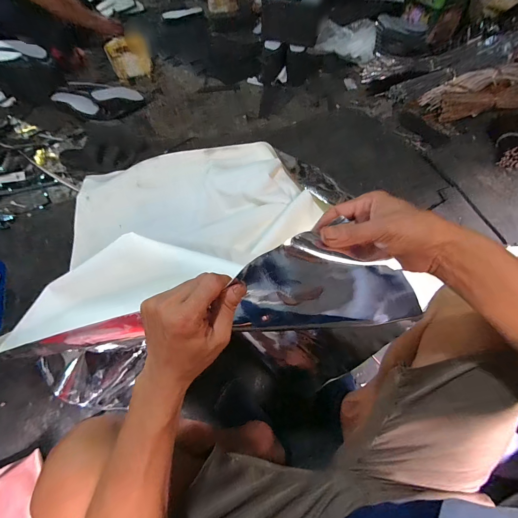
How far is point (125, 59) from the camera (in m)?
1.295
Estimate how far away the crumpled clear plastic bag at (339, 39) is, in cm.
138.3
